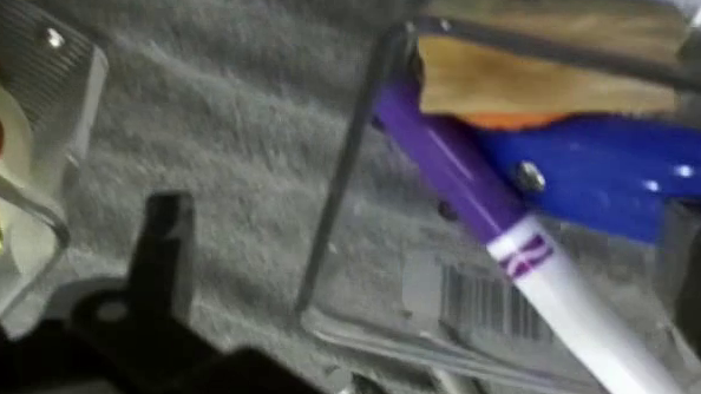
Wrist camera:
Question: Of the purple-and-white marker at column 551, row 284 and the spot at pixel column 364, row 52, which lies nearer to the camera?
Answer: That would be the purple-and-white marker at column 551, row 284.

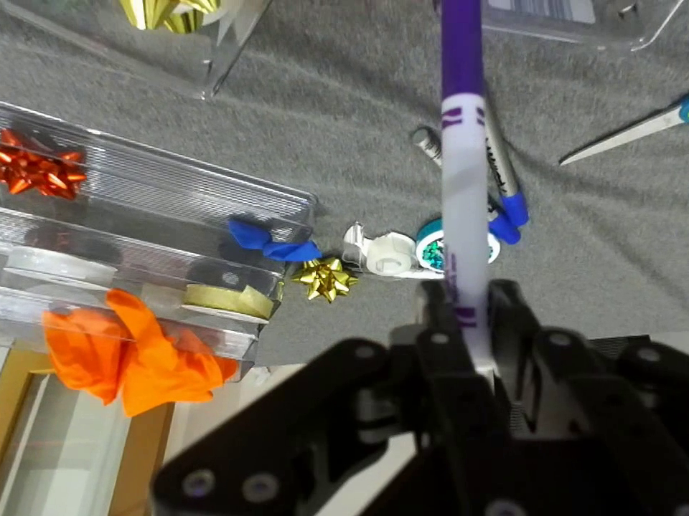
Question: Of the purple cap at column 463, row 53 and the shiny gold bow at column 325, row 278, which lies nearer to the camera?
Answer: That would be the purple cap.

